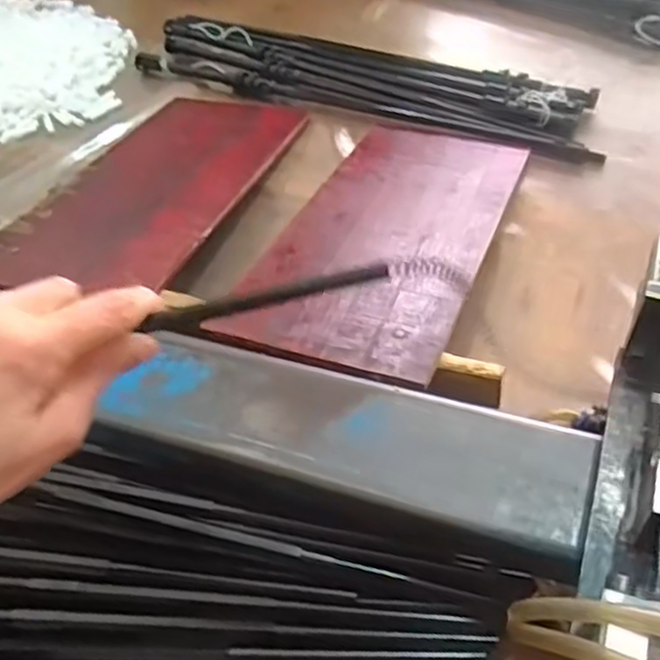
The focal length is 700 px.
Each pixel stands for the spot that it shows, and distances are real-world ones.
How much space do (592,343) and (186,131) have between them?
461mm

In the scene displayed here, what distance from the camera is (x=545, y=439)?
418 mm

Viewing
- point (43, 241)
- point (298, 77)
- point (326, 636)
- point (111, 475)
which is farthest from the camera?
point (298, 77)

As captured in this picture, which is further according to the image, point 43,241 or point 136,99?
point 136,99

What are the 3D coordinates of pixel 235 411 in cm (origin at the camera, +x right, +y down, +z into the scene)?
(-5.9, 5.1, 44.3)

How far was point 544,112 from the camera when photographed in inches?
28.12

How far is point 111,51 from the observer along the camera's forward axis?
0.916 metres

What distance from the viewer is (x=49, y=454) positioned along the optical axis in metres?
0.276

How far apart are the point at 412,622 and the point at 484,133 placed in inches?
20.11

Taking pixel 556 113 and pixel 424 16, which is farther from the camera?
pixel 424 16

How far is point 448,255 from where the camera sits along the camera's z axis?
0.550 metres

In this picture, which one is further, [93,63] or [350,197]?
[93,63]

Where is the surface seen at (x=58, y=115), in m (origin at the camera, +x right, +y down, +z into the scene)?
(-0.324, -0.257, 0.843)

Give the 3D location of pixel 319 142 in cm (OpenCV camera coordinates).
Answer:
(-1.1, -20.2, 74.9)

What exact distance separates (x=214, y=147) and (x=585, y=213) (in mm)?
373

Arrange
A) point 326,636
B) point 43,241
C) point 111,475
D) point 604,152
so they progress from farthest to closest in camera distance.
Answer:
point 604,152
point 43,241
point 111,475
point 326,636

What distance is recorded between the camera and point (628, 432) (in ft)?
1.261

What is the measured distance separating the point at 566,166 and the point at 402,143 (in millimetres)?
168

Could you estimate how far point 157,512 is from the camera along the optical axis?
1.487ft

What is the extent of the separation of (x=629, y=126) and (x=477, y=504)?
49.4 cm

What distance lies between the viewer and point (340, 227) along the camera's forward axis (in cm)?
59.6

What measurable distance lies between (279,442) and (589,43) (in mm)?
640

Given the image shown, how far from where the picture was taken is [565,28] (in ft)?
2.662
